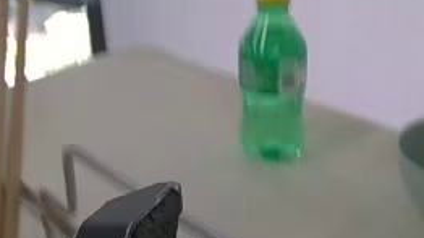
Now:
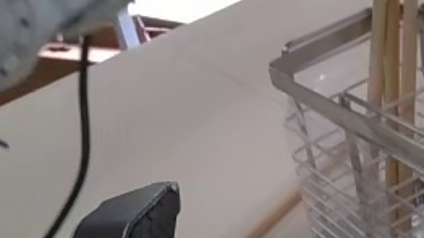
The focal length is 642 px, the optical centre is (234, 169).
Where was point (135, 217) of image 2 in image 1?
on the gripper
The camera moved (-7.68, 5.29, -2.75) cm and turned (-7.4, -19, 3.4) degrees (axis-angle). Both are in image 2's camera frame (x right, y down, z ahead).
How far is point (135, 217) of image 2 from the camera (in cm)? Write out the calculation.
In image 1: it moves with the camera, so can't triangulate
Depth ≈ 8.0 cm
